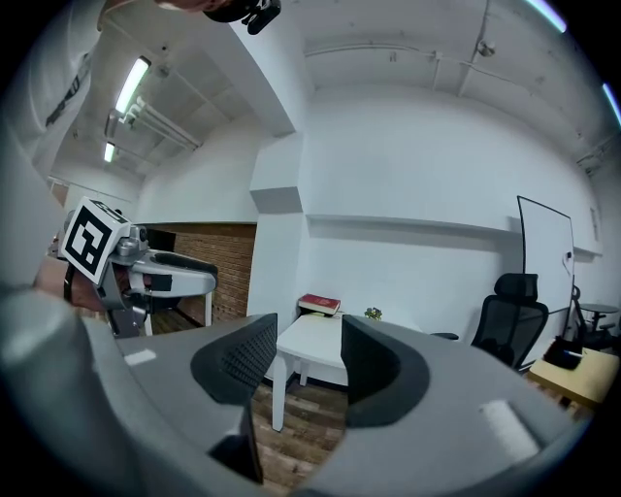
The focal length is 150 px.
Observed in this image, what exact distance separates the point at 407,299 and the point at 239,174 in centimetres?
191.4

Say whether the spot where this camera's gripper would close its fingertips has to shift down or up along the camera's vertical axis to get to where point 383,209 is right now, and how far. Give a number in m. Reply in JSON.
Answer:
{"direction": "up", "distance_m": 0.291}

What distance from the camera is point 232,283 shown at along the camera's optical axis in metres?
1.38

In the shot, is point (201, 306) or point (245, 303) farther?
point (201, 306)

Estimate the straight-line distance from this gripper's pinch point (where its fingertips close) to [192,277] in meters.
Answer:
0.13

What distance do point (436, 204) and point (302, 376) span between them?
5.334 feet

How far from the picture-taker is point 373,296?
96.8 cm

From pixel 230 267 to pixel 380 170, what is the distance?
161.0 centimetres

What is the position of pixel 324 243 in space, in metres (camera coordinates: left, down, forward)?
(-0.119, -0.022, 1.126)

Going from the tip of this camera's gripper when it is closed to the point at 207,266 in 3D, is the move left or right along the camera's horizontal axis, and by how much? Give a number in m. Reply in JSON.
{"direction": "left", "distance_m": 0.150}

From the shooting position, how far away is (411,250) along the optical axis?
91.7 centimetres

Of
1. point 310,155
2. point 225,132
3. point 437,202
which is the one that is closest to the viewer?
point 437,202

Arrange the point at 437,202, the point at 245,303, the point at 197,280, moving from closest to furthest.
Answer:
1. the point at 197,280
2. the point at 437,202
3. the point at 245,303

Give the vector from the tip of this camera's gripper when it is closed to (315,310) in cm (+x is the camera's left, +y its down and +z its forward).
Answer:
(-5.1, 36.8, 81.0)

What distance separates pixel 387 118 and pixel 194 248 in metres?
2.58

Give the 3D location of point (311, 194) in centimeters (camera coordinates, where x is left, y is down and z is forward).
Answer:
(-2.0, -37.9, 104.5)

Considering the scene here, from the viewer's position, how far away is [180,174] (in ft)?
6.43

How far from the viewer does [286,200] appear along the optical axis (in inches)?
39.11

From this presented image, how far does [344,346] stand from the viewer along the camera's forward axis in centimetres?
10.2

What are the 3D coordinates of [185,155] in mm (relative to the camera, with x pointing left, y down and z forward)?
(2366, -1733, 2046)

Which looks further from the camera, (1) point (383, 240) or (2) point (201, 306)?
(2) point (201, 306)

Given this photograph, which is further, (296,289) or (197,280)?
(296,289)

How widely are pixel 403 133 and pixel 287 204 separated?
1084 mm

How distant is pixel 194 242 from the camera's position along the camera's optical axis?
1698 millimetres

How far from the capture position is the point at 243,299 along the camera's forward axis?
131.6 centimetres

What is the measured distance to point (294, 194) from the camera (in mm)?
942

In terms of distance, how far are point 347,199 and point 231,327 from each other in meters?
1.00
